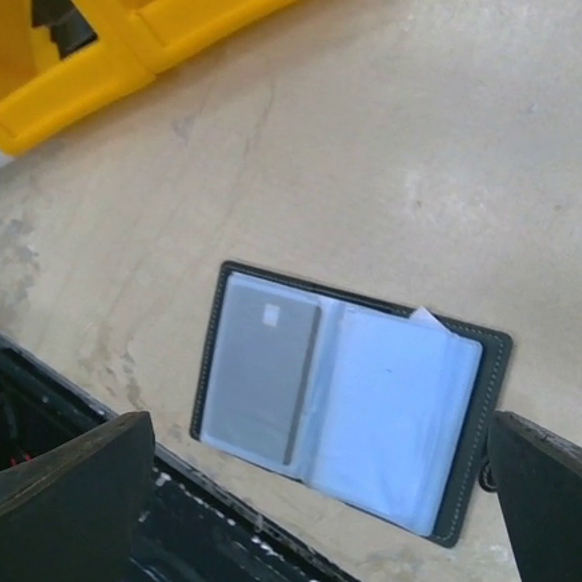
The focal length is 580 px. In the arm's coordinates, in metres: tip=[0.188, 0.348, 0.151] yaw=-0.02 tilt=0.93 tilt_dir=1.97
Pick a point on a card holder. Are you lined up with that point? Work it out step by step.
Card holder: at (348, 394)
Going straight down, the gripper lands at: (453, 390)
Offset right in the picture ≈ -0.052 m
Offset up in the picture ≈ -0.004 m
Picture right, in the arm's axes = (cos(yaw), sin(yaw)) = (cos(-0.02), sin(-0.02)) = (1.000, -0.020)
Picture up, in the arm's axes = (-sin(yaw), cos(yaw)) = (0.020, 1.000)
Move = offset right · picture right + offset up · picture up = -0.052 · (1.000, -0.020) + (-0.004) · (0.020, 1.000) = (-0.052, -0.003) m
New position = tip + move = (0.188, 0.348) + (-0.052, -0.003) = (0.136, 0.345) m
Length of the move = √((-0.052)² + (-0.003)²) = 0.052 m
Lined up (within 0.02 m)? 0.052 ≥ 0.02, so no
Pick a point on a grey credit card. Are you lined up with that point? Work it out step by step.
Grey credit card: at (269, 313)
Going straight down, the gripper lands at: (453, 390)
Offset right in the picture ≈ -0.096 m
Offset up in the picture ≈ 0.036 m
Picture right, in the arm's axes = (cos(yaw), sin(yaw)) = (cos(-0.02), sin(-0.02)) = (1.000, -0.020)
Picture up, in the arm's axes = (-sin(yaw), cos(yaw)) = (0.020, 1.000)
Move = offset right · picture right + offset up · picture up = -0.096 · (1.000, -0.020) + 0.036 · (0.020, 1.000) = (-0.095, 0.038) m
New position = tip + move = (0.188, 0.348) + (-0.095, 0.038) = (0.093, 0.386) m
Length of the move = √((-0.095)² + 0.038²) = 0.102 m
Lined up (within 0.02 m)? 0.102 ≥ 0.02, so no
